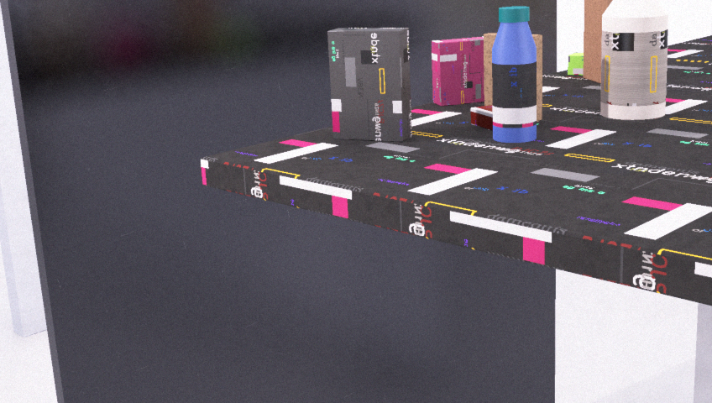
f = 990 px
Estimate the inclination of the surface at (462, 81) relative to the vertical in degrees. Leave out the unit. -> 0
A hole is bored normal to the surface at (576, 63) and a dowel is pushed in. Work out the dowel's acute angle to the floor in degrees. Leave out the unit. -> 0
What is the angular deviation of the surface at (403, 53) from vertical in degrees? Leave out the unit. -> 0
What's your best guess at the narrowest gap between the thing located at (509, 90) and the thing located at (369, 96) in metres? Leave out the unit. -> 0.085
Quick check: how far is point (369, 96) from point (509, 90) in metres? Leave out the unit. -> 0.144
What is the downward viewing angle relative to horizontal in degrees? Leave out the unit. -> 16
